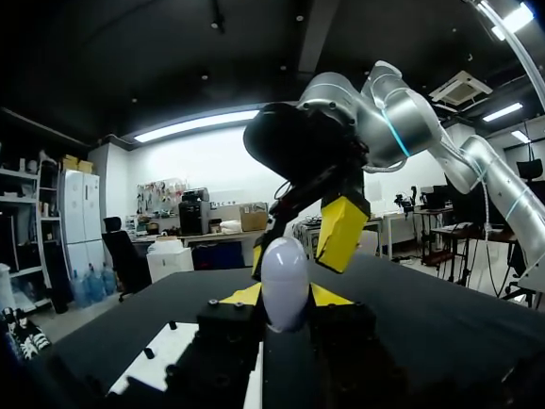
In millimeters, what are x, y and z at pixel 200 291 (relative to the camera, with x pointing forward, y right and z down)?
(428, -179, 209)

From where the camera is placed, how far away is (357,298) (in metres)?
0.304

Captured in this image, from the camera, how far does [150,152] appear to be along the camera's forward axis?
129.31 inches

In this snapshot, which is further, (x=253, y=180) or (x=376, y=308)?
(x=253, y=180)

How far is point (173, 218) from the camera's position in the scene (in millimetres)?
3071

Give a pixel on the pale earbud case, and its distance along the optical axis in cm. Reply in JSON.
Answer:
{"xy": [285, 276], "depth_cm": 8.9}

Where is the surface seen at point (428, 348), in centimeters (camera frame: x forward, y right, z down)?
(12.2, 16.7, 15.8)

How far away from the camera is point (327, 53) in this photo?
7.616ft

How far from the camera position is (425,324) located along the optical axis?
0.541 ft

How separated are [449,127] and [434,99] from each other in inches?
69.62

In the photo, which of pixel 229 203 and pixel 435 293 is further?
pixel 229 203

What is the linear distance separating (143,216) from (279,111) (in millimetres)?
3739

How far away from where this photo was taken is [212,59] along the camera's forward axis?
233.8 centimetres

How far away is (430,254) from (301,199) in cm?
288.6

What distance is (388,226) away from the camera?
2.603m

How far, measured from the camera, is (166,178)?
3.189 meters

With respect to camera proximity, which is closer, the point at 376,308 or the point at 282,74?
the point at 376,308

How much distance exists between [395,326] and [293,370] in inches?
5.77
